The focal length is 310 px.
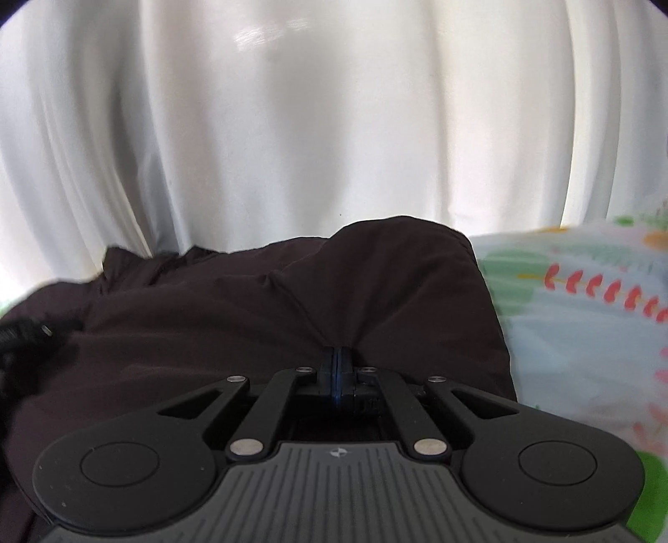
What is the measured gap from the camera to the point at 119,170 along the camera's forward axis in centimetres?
29.5

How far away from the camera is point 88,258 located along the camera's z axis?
375 millimetres

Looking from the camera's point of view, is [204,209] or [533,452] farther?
[204,209]

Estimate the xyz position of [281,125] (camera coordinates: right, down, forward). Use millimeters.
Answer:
(-35, -144, 258)

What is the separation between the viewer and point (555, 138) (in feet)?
0.705

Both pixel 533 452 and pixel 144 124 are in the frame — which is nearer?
pixel 533 452

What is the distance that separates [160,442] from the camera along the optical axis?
5.3cm

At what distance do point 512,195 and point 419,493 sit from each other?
0.308m

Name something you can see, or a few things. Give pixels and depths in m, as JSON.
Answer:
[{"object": "floral-print sheet", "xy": [583, 318], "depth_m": 0.127}]

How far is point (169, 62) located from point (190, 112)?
0.194 ft

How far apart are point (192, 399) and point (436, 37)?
0.986 feet

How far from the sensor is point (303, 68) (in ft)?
0.735

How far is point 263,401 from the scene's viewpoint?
2.99 inches

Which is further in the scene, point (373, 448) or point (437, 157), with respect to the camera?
point (437, 157)

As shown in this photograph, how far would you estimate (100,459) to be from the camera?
0.043 metres

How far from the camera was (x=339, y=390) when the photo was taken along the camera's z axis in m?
0.095

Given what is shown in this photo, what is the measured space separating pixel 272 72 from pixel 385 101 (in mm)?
103

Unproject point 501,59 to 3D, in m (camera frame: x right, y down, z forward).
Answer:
(0.162, -0.200, 0.189)
